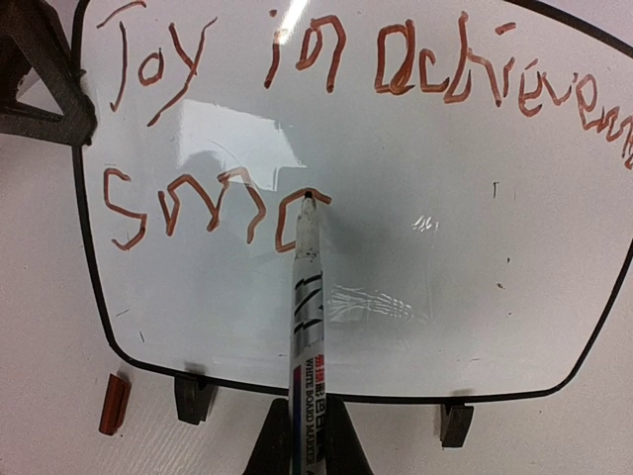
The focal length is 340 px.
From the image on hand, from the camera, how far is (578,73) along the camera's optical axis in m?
0.10

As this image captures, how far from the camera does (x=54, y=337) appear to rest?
207mm

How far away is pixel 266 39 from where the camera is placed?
11.2 cm

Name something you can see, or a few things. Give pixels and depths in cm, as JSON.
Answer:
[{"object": "whiteboard marker", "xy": [305, 317], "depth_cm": 9.8}, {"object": "cap", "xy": [114, 404], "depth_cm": 18.1}]

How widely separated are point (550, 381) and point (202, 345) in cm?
21.5

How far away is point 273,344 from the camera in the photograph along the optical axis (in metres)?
0.16

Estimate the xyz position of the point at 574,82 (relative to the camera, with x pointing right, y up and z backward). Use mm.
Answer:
(114, 67, -105)

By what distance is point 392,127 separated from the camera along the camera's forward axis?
0.398 feet

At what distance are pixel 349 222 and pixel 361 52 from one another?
0.07 meters

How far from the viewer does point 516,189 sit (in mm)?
126

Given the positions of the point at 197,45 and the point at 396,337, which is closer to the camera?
the point at 197,45

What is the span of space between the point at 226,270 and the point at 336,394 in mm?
92

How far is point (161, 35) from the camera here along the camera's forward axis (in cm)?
11.2

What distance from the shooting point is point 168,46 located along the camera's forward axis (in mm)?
114

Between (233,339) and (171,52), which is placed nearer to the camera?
(171,52)

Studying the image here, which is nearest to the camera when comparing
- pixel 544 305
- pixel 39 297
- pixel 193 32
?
pixel 193 32

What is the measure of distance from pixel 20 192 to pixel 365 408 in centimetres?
39.0

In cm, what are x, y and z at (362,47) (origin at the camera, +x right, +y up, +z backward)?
(2.0, 7.0, -11.1)
